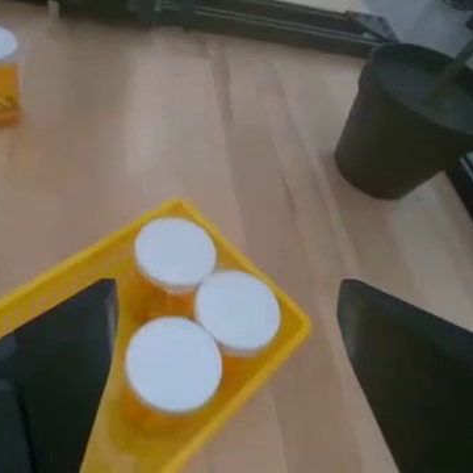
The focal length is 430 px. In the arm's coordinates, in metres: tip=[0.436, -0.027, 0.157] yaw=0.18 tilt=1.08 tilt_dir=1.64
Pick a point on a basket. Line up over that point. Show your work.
Basket: pixel (122, 448)
Spot straight below the gripper: (137, 460)
Error right in the picture ≈ -0.009 m
Error up in the picture ≈ 0.006 m
Picture right, in the arm's axes = (cos(yaw), sin(yaw)) = (cos(0.18), sin(0.18)) = (0.984, 0.179)
Picture up, in the arm's axes = (-sin(yaw), cos(yaw)) = (-0.179, 0.984)
Move = error right × picture right + error up × picture up = -0.009 × (0.984, 0.179) + 0.006 × (-0.179, 0.984) = (-0.010, 0.004) m
Target = tip + move = (0.436, -0.027) + (-0.010, 0.004) = (0.426, -0.023) m
Distance to move = √((-0.010)² + 0.004²) = 0.011 m
Lined up to begin with (within 0.02 m)? 0.011 < 0.02, so yes
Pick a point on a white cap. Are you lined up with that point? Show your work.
White cap: pixel (172, 359)
Spot straight below the gripper: (137, 460)
Error right in the picture ≈ 0.005 m
Error up in the picture ≈ 0.030 m
Picture right, in the arm's axes = (cos(yaw), sin(yaw)) = (cos(0.18), sin(0.18)) = (0.984, 0.179)
Picture up, in the arm's axes = (-sin(yaw), cos(yaw)) = (-0.179, 0.984)
Move = error right × picture right + error up × picture up = 0.005 × (0.984, 0.179) + 0.030 × (-0.179, 0.984) = (0.000, 0.030) m
Target = tip + move = (0.436, -0.027) + (0.000, 0.030) = (0.436, 0.003) m
Distance to move = √(0.000² + 0.030²) = 0.030 m
Lined up (within 0.02 m)? 0.030 ≥ 0.02, so no
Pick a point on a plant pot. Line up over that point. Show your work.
Plant pot: pixel (406, 137)
Spot straight below the gripper: (137, 460)
Error right in the picture ≈ 0.186 m
Error up in the picture ≈ 0.221 m
Picture right, in the arm's axes = (cos(yaw), sin(yaw)) = (cos(0.18), sin(0.18)) = (0.984, 0.179)
Picture up, in the arm's axes = (-sin(yaw), cos(yaw)) = (-0.179, 0.984)
Move = error right × picture right + error up × picture up = 0.186 × (0.984, 0.179) + 0.221 × (-0.179, 0.984) = (0.143, 0.251) m
Target = tip + move = (0.436, -0.027) + (0.143, 0.251) = (0.579, 0.224) m
Distance to move = √(0.143² + 0.251²) = 0.289 m
Lined up to begin with (within 0.02 m)? 0.289 ≥ 0.02, so no
